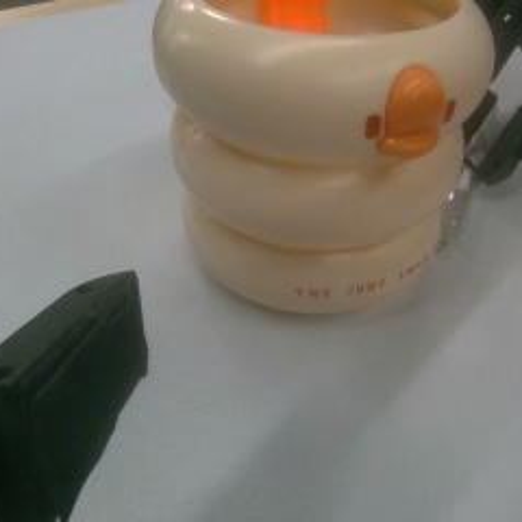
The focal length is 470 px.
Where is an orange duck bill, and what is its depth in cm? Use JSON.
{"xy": [412, 109], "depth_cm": 11.4}
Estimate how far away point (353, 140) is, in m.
0.118
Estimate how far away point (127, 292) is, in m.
0.086
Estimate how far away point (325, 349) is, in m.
0.171
